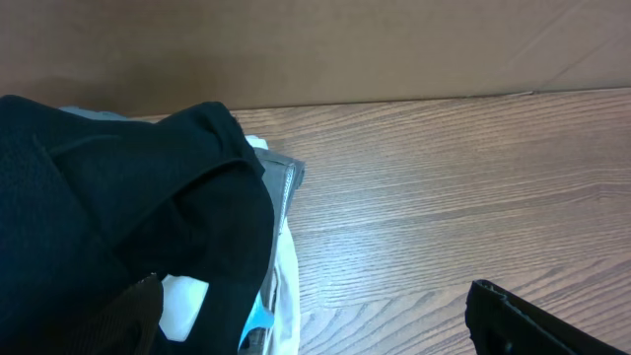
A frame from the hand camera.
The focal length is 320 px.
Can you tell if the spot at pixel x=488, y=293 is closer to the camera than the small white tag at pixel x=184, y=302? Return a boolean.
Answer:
true
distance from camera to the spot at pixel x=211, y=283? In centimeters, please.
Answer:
Its depth is about 17.7 cm.
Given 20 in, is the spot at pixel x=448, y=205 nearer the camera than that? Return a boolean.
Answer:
true
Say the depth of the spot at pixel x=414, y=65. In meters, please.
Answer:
0.378 m, roughly.
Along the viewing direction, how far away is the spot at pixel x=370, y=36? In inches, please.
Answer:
12.5 in or so.
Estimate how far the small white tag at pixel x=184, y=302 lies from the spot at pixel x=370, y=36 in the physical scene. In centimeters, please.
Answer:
Roughly 28.2 cm in a straight line.
